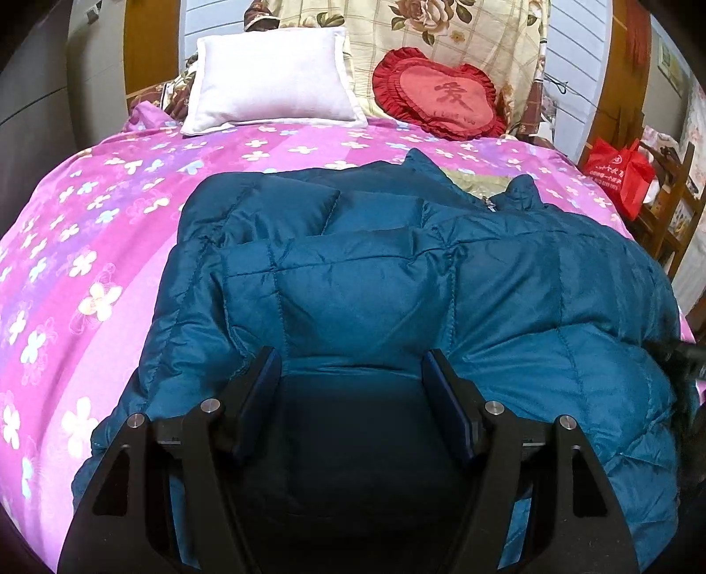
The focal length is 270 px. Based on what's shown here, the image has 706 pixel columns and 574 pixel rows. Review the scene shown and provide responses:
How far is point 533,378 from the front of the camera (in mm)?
109

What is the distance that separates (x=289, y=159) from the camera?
0.34 m

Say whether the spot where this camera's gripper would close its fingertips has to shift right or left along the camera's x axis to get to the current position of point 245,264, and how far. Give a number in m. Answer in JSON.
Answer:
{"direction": "left", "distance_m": 0.045}

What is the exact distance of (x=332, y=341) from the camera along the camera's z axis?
4.52 inches

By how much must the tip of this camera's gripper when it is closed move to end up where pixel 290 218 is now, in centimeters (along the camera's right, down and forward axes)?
(-3.3, -7.5, 1.9)

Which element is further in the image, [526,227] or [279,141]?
[279,141]

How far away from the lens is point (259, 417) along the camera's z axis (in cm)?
7.9

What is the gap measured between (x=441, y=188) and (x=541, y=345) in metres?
0.17

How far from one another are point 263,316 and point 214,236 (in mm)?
54

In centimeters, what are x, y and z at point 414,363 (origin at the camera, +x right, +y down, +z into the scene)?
(3.0, 3.4, 12.0)

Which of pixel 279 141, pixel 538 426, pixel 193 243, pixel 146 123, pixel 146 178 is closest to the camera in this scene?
pixel 538 426

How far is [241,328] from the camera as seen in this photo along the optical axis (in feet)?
0.36

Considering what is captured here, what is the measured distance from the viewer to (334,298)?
11.2 centimetres

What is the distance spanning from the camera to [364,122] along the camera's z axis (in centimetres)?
55.9

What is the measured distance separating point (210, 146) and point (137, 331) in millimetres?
372

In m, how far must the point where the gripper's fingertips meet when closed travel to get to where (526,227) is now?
0.13

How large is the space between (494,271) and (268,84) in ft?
2.01

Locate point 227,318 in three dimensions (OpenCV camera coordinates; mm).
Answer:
(-53, 13, 109)

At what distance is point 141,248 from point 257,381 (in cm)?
20.6

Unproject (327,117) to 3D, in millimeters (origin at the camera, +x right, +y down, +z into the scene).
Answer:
(-50, -393, 532)

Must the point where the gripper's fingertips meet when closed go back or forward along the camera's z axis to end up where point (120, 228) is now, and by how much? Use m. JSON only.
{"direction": "forward", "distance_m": 0.081}

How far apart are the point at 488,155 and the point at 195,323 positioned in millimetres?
687

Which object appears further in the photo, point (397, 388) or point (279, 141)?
point (279, 141)

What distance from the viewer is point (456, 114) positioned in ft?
2.12

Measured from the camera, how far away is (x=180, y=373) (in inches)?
3.63

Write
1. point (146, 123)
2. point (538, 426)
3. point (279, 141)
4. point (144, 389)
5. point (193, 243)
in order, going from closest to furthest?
1. point (538, 426)
2. point (144, 389)
3. point (193, 243)
4. point (279, 141)
5. point (146, 123)

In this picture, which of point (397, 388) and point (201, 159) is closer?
point (397, 388)
